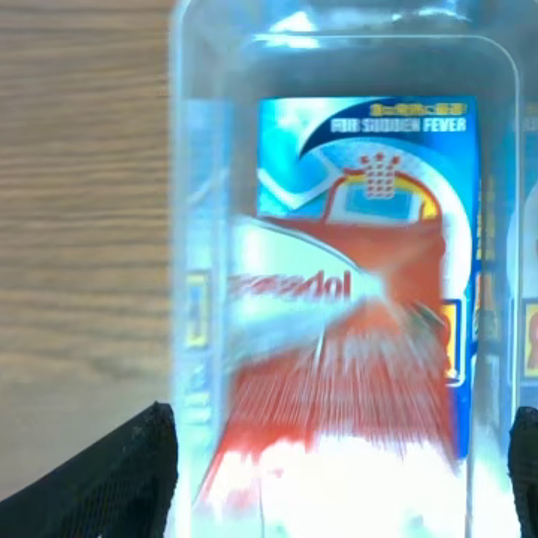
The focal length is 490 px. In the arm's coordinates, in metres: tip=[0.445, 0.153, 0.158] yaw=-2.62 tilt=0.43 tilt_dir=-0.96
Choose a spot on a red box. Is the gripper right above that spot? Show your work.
Red box: pixel (334, 375)
Spot straight below the gripper: (355, 343)
Offset right in the image ≈ -0.010 m
Offset up in the image ≈ -0.015 m
Image right, in the arm's axes = (cos(yaw), sin(yaw)) = (cos(-2.62), sin(-2.62)) = (-0.867, -0.498)
Image up, in the arm's axes = (-sin(yaw), cos(yaw)) = (0.498, -0.867)
Move = offset right × image right + offset up × image up = -0.010 × (-0.867, -0.498) + (-0.015) × (0.498, -0.867) = (0.001, 0.018) m
Target = tip + move = (0.445, 0.153) + (0.001, 0.018) = (0.446, 0.171) m
Length of the move = √(0.001² + 0.018²) = 0.018 m
Lined up (within 0.02 m)? 0.018 < 0.02, so yes
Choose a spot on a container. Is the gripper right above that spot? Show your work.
Container: pixel (534, 180)
Spot straight below the gripper: (355, 343)
Offset right in the image ≈ 0.092 m
Offset up in the image ≈ 0.081 m
Image right, in the arm's axes = (cos(yaw), sin(yaw)) = (cos(-2.62), sin(-2.62)) = (-0.867, -0.498)
Image up, in the arm's axes = (-sin(yaw), cos(yaw)) = (0.498, -0.867)
Move = offset right × image right + offset up × image up = 0.092 × (-0.867, -0.498) + 0.081 × (0.498, -0.867) = (-0.039, -0.116) m
Target = tip + move = (0.445, 0.153) + (-0.039, -0.116) = (0.406, 0.037) m
Length of the move = √((-0.039)² + (-0.116)²) = 0.122 m
Lined up (within 0.02 m)? 0.122 ≥ 0.02, so no
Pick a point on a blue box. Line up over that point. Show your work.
Blue box: pixel (369, 142)
Spot straight below the gripper: (355, 343)
Offset right in the image ≈ 0.006 m
Offset up in the image ≈ 0.091 m
Image right, in the arm's axes = (cos(yaw), sin(yaw)) = (cos(-2.62), sin(-2.62)) = (-0.867, -0.498)
Image up, in the arm's axes = (-sin(yaw), cos(yaw)) = (0.498, -0.867)
Move = offset right × image right + offset up × image up = 0.006 × (-0.867, -0.498) + 0.091 × (0.498, -0.867) = (0.040, -0.082) m
Target = tip + move = (0.445, 0.153) + (0.040, -0.082) = (0.485, 0.071) m
Length of the move = √(0.040² + (-0.082)²) = 0.091 m
Lined up to begin with (within 0.02 m)? 0.091 ≥ 0.02, so no
